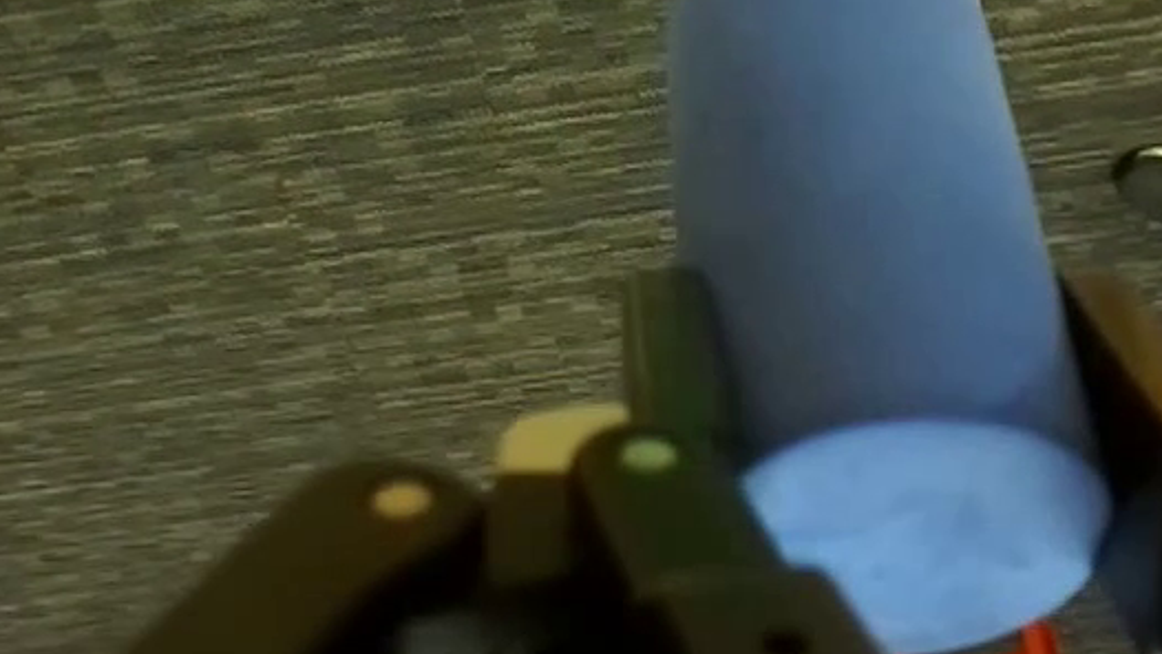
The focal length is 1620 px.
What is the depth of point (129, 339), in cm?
264.9
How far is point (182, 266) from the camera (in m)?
2.51
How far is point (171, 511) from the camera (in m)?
3.10
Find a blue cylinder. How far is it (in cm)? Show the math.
Location: (858, 211)
Edge pixels: (719, 320), (1039, 231)
Span in the image = √((1039 − 719)² + (320 − 231)²) = 332 px
True span ≈ 3.4 cm
Distance = focal length × true span ÷ span in the image = 1620 × 3.4 ÷ 332 = 16.6 cm
